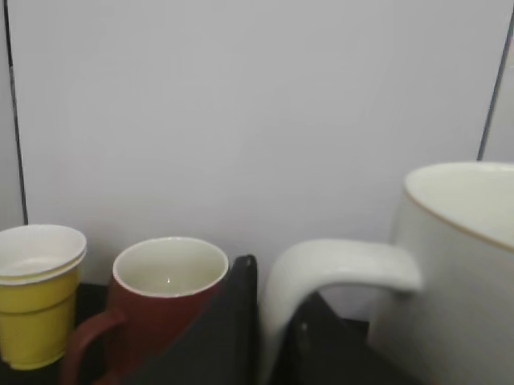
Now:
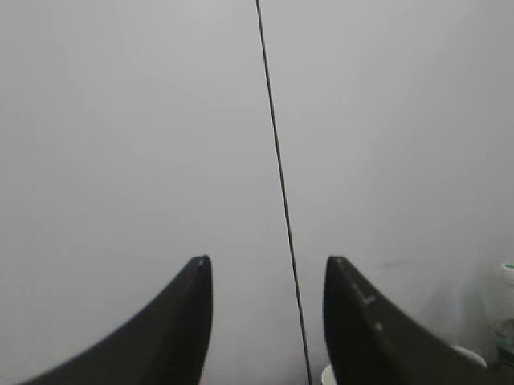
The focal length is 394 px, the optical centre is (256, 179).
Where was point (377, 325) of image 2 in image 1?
on the gripper
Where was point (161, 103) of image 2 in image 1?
out of view
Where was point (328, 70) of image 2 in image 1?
out of view
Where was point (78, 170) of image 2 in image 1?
out of view
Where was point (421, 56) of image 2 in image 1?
out of view
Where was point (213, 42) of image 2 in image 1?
out of view
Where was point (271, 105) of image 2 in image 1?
out of view
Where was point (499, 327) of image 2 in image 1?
out of view
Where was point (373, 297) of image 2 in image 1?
on the gripper
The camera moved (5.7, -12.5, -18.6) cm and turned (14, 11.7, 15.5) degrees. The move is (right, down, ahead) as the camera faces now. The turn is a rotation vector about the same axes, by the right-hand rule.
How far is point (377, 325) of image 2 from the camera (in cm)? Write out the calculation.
Match in image 1: it moves with the camera, so can't triangulate
Estimated depth ≈ 8.0 cm
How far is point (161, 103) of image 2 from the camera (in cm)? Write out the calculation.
Match in image 1: out of view, so can't triangulate
Estimated depth ≈ 44.8 cm
